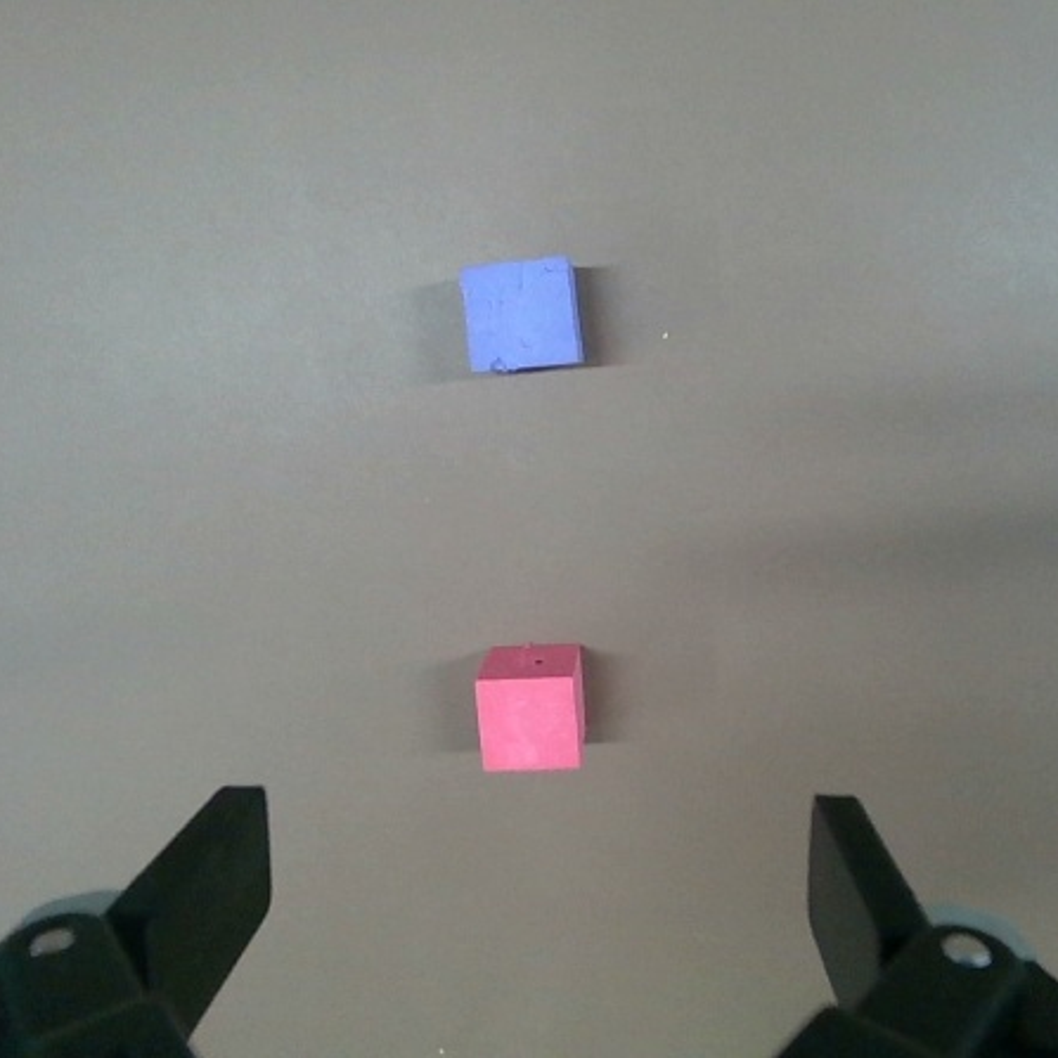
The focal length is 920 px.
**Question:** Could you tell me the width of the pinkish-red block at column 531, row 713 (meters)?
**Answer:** 0.064m

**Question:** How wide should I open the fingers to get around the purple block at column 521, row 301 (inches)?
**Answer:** 2.4in

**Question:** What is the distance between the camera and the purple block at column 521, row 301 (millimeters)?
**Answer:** 513mm

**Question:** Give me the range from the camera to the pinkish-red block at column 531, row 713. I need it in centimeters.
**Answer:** 55.2cm

